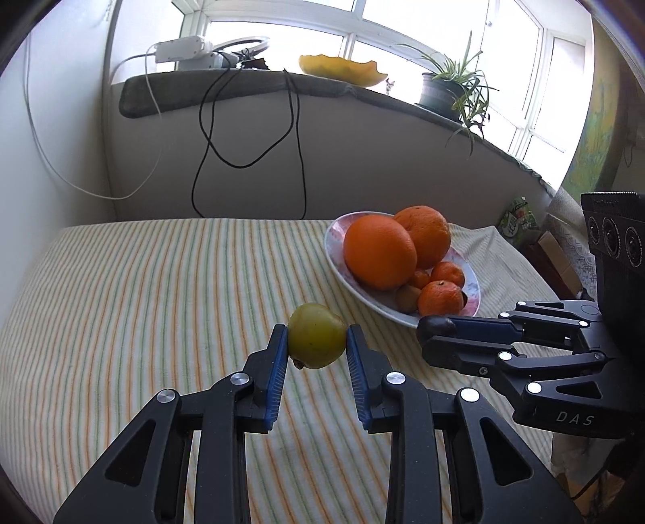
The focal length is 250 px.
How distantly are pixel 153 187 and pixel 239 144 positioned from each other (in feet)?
0.639

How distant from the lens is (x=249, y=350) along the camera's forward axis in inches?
6.73

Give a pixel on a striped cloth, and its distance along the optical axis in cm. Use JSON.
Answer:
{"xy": [141, 303], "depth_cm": 17.5}

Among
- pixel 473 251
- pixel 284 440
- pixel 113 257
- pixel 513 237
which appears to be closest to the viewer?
pixel 284 440

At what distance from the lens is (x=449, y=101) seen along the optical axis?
44.1cm

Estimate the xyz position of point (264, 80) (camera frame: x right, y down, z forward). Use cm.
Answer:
(-9.1, -32.1, 33.0)

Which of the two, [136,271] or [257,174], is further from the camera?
[257,174]

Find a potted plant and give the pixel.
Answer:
(451, 88)

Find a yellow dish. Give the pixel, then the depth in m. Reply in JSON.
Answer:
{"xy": [342, 68], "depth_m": 0.365}

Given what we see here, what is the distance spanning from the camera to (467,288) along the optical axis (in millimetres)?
235

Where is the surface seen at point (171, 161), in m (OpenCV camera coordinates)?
(-0.273, -0.199, 0.374)

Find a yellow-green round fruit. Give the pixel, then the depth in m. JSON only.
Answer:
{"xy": [317, 340], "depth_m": 0.113}

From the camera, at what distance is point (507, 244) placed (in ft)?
1.348

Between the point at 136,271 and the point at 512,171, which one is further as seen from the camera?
the point at 512,171

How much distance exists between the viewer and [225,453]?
0.047 m

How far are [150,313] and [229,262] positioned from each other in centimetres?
9.3

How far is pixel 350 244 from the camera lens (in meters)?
0.221

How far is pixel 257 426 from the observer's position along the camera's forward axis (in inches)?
2.61

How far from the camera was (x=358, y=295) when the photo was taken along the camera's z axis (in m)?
0.188

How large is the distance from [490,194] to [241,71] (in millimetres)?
781

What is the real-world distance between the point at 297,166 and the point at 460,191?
0.476 m
